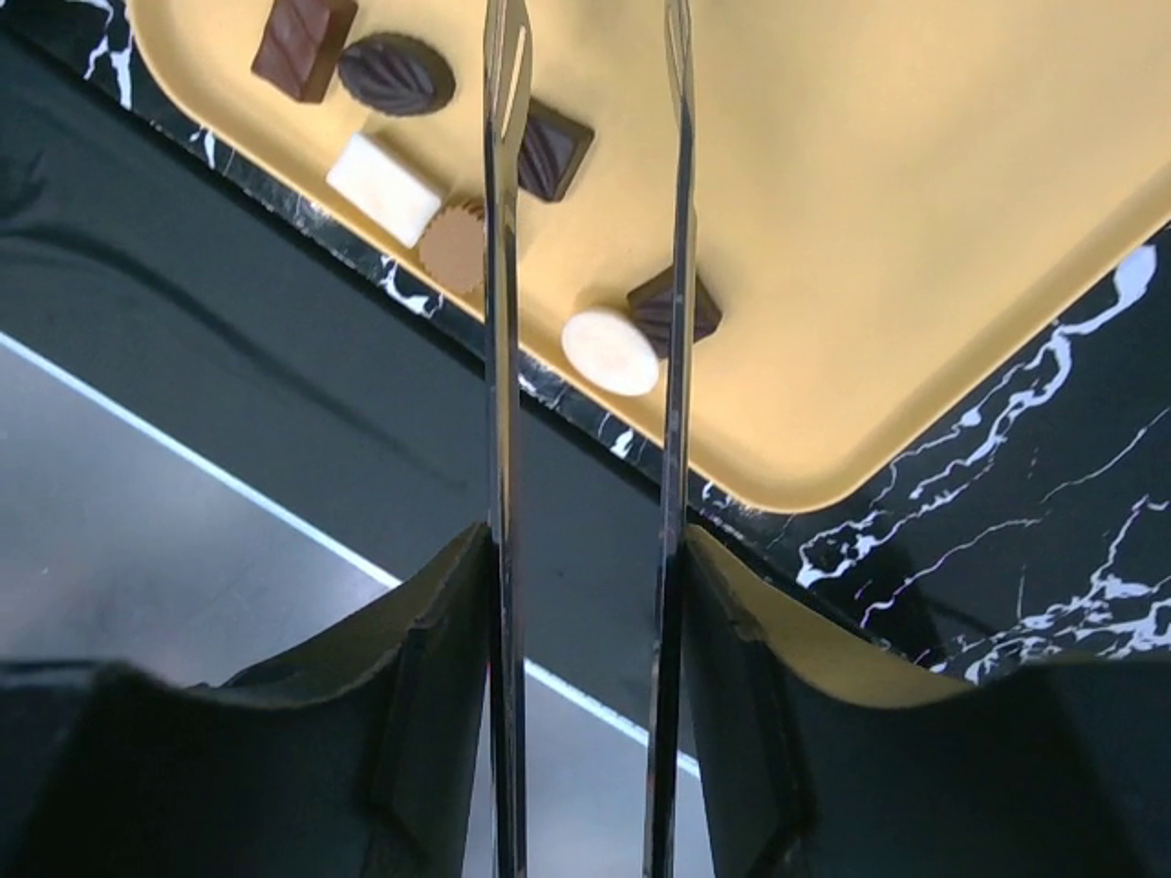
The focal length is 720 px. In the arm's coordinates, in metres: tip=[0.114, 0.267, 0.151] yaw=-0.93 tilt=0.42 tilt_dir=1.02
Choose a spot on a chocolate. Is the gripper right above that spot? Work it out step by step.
Chocolate: pixel (610, 353)
Where the gripper would land: (642, 342)
Error right in the image ≈ -0.011 m
Error up in the image ≈ -0.005 m
Image right, in the arm's axes = (cos(yaw), sin(yaw)) = (cos(-0.93), sin(-0.93)) = (0.598, -0.802)
Image up, in the arm's axes = (-sin(yaw), cos(yaw)) = (0.802, 0.598)
Move = error right × image right + error up × image up = -0.011 × (0.598, -0.802) + (-0.005) × (0.802, 0.598) = (-0.011, 0.006) m
New position = tip + move = (0.114, 0.267) + (-0.011, 0.006) = (0.103, 0.273) m
Distance to move = √((-0.011)² + 0.006²) = 0.013 m
Lined up (within 0.02 m)? 0.013 < 0.02, so yes
